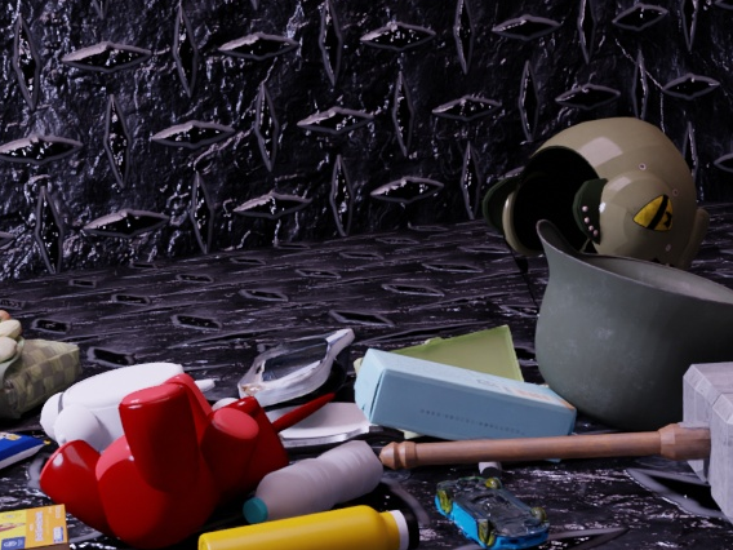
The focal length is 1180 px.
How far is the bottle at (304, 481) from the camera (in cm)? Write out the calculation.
Edge pixels: (243, 513), (379, 460)
Physical span across the line of sight ≈ 11.2 cm
Span in pixels = √((379 - 243)² + (513 - 460)²) = 146 px
Distance = focal length · physical span / span in pixels = 1180 · 11.2 / 146 = 90.5 cm
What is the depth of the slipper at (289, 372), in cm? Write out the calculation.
Edge pixels: (238, 383), (351, 344)
Physical span across the line of sight ≈ 12.8 cm
Span in pixels = √((351 - 238)² + (383 - 344)²) = 120 px
Distance = focal length · physical span / span in pixels = 1180 · 12.8 / 120 = 125.9 cm
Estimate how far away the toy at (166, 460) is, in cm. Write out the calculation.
Edge pixels: (119, 540), (326, 395)
Physical span across the line of sight ≈ 19.4 cm
Span in pixels = √((326 - 119)² + (540 - 395)²) = 253 px
Distance = focal length · physical span / span in pixels = 1180 · 19.4 / 253 = 90.5 cm
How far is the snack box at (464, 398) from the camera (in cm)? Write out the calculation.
Edge pixels: (354, 382), (573, 429)
Physical span across the line of sight ≈ 19.0 cm
Span in pixels = √((573 - 354)² + (429 - 382)²) = 224 px
Distance = focal length · physical span / span in pixels = 1180 · 19.0 / 224 = 100.1 cm
